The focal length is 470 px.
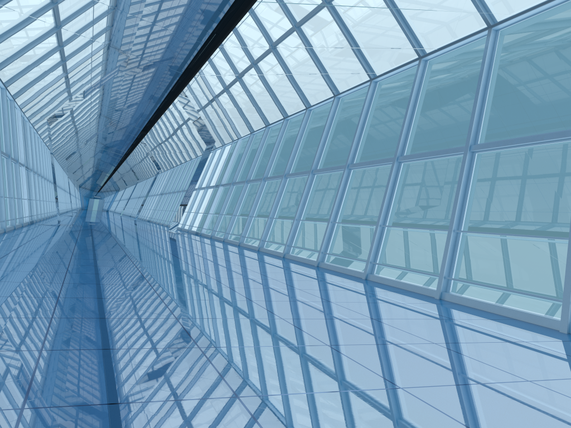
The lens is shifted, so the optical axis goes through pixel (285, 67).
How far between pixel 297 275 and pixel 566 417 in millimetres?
6184

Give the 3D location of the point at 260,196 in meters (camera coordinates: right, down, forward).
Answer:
(-0.87, 4.46, 16.25)

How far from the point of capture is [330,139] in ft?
123

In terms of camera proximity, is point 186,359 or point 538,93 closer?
point 186,359

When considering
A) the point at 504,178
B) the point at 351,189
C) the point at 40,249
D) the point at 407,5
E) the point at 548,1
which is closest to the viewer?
the point at 407,5

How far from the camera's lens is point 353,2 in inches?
257

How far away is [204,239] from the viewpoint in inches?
684

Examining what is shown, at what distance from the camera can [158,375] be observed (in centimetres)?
269

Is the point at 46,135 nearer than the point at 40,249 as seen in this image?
No

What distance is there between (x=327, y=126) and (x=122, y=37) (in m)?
6.85

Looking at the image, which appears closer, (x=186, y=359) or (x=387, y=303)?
(x=186, y=359)

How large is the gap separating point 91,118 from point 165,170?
942 inches

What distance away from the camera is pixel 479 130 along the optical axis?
7.72 metres

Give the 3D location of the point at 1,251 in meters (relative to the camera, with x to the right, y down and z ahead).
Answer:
(-5.03, 3.27, 8.36)

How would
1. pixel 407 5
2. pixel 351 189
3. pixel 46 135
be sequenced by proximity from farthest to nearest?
pixel 351 189 → pixel 46 135 → pixel 407 5

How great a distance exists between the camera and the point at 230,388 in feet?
8.45

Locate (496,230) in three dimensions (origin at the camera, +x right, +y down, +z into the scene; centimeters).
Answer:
(1998, 1558, 4480)

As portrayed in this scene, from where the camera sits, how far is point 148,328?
374cm

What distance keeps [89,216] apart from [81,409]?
4242 cm

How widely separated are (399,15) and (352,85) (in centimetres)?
538

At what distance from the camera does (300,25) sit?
7238 mm

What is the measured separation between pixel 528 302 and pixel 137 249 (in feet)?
150

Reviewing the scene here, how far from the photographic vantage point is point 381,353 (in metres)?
3.55
